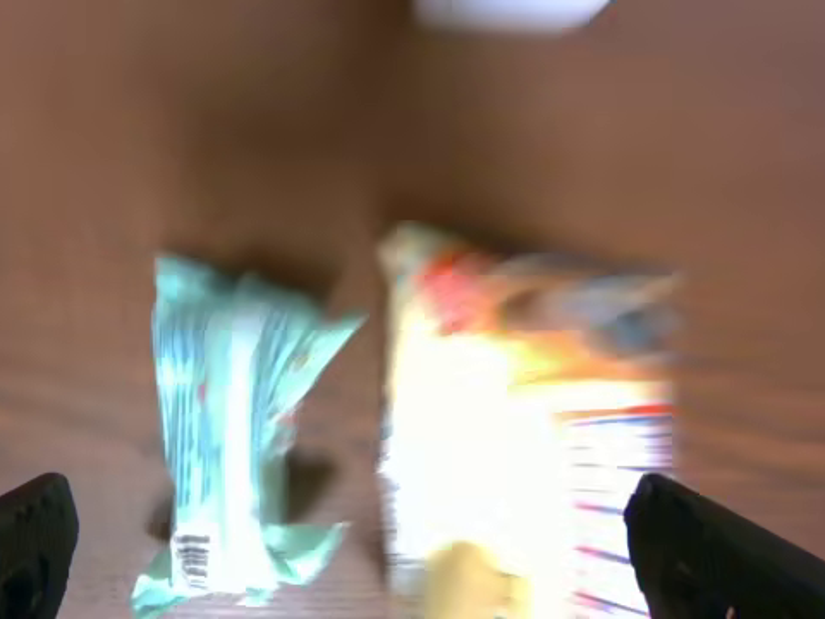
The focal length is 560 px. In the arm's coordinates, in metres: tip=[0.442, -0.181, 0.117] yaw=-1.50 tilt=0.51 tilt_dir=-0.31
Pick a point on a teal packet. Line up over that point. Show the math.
Teal packet: pixel (229, 437)
Spot straight below the gripper: (285, 414)
Offset right in the picture ≈ -0.019 m
Offset up in the picture ≈ -0.007 m
Picture right, in the arm's axes = (cos(yaw), sin(yaw)) = (cos(-1.50), sin(-1.50)) = (0.071, -0.997)
Picture up, in the arm's axes = (-sin(yaw), cos(yaw)) = (0.997, 0.071)
Move = offset right * picture right + offset up * picture up = -0.019 * (0.071, -0.997) + (-0.007) * (0.997, 0.071) = (-0.008, 0.018) m
Goal = tip + move = (0.442, -0.181) + (-0.008, 0.018) = (0.434, -0.163) m
Length of the move = sqrt((-0.008)^2 + 0.018^2) = 0.01970 m
Already lined up (within 0.02 m)? 0.01970 < 0.02, so yes
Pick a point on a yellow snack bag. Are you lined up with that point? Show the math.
Yellow snack bag: pixel (531, 429)
Spot straight below the gripper: (285, 414)
Offset right in the picture ≈ 0.082 m
Offset up in the picture ≈ -0.005 m
Picture right, in the arm's axes = (cos(yaw), sin(yaw)) = (cos(-1.50), sin(-1.50)) = (0.071, -0.997)
Picture up, in the arm's axes = (-sin(yaw), cos(yaw)) = (0.997, 0.071)
Move = offset right * picture right + offset up * picture up = 0.082 * (0.071, -0.997) + (-0.005) * (0.997, 0.071) = (0.001, -0.082) m
Goal = tip + move = (0.442, -0.181) + (0.001, -0.082) = (0.443, -0.263) m
Length of the move = sqrt(0.001^2 + (-0.082)^2) = 0.082 m
Lined up (within 0.02 m)? 0.082 >= 0.02, so no
